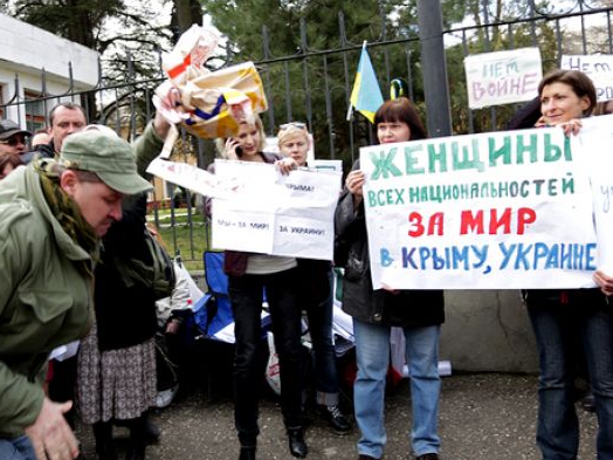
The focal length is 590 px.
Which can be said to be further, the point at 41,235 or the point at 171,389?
the point at 171,389

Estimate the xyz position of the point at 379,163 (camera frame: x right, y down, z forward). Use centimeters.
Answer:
(39, -36, 323)

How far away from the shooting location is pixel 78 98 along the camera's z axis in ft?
43.8

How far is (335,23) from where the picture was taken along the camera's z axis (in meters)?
7.78

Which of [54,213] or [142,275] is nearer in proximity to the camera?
[54,213]

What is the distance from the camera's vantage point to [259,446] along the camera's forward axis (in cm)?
351

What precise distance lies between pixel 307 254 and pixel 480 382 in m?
1.83

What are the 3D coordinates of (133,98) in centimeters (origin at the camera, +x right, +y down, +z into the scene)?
(-144, -110, 490)

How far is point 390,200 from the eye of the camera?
3225 millimetres

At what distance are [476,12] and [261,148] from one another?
18.1 ft

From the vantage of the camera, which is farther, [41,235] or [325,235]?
[325,235]

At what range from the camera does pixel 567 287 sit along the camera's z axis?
2.79 meters

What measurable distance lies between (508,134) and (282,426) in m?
2.21

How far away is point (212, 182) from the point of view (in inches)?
125

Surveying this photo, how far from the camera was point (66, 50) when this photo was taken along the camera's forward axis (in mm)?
13272

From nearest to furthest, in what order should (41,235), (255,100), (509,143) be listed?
(41,235)
(255,100)
(509,143)

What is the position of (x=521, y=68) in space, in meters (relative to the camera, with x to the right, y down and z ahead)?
(1.44, -1.09, 4.10)

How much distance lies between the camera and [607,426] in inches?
106

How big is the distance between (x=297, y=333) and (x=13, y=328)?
6.49 ft

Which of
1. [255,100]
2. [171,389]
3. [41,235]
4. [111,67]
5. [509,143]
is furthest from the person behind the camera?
[111,67]

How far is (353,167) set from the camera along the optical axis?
341cm

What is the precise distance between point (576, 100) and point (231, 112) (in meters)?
1.64

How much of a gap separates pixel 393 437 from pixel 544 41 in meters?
8.68
